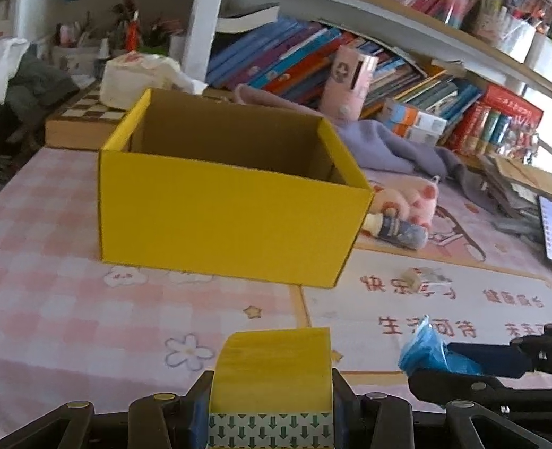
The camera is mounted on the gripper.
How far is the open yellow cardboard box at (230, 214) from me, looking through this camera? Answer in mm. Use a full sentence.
The camera is separated from the open yellow cardboard box at (230, 214) by 339 millimeters.

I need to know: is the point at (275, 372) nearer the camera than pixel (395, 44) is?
Yes.

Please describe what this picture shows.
The picture shows an open yellow box on a light, flower-patterned table, with a row of books and assorted items behind it and black gripper parts in the foreground.

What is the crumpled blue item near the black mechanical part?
A crumpled piece of blue material

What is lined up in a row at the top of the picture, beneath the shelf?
It is a row of books with spines of various colours.

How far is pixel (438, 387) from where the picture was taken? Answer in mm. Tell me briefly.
The photo places pixel (438, 387) at a depth of 174 millimeters.

